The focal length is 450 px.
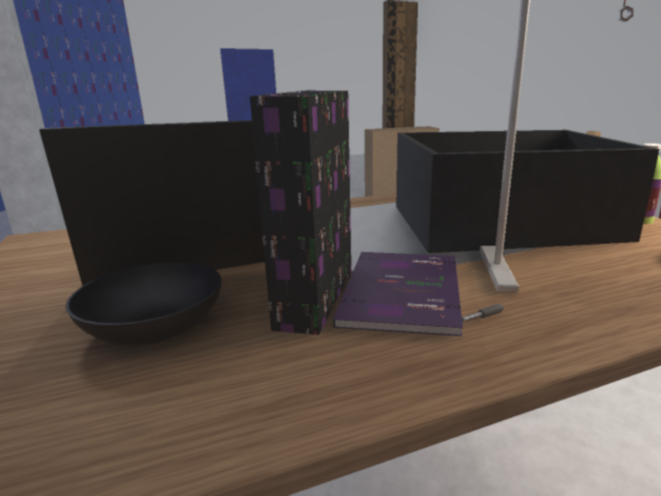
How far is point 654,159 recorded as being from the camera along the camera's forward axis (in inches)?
28.93

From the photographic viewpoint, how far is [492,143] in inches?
39.39

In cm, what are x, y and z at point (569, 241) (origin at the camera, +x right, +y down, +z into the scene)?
(42.8, -1.2, 78.1)

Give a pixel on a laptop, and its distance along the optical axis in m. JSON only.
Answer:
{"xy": [156, 194], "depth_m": 0.661}

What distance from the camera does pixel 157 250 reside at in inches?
27.37

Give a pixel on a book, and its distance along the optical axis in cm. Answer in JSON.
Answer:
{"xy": [402, 294], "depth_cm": 60.5}

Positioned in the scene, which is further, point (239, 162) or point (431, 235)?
point (431, 235)

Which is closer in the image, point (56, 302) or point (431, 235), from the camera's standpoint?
point (56, 302)

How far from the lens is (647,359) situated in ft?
1.581

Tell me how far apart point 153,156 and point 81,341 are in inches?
9.84

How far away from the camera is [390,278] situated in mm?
657

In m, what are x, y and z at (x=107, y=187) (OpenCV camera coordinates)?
(-0.295, -0.081, 0.636)

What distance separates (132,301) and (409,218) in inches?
20.71

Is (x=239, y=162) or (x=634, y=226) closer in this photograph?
(x=239, y=162)

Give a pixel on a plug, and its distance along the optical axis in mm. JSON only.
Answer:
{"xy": [485, 312], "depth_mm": 557}

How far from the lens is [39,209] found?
2.459 meters

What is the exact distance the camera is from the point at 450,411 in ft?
1.341

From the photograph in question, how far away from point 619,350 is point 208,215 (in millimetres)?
572

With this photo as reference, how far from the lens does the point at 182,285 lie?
63.5 cm

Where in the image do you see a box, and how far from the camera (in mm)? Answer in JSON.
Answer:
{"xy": [303, 203], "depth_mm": 489}

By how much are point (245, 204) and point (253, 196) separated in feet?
0.056
